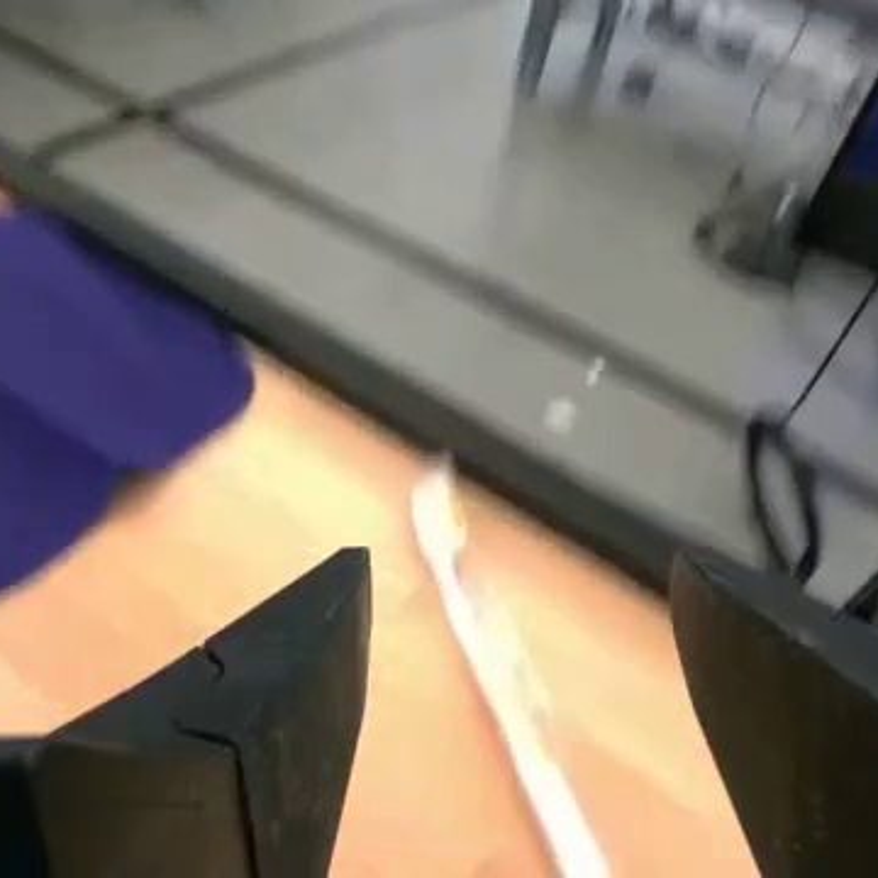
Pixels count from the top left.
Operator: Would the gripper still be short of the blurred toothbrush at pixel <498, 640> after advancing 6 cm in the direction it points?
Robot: yes
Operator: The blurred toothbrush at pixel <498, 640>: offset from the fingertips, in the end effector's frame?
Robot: right: 0.9 cm, down: 10.6 cm, forward: 13.7 cm
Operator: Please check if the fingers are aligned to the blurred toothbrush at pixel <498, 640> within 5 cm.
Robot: no
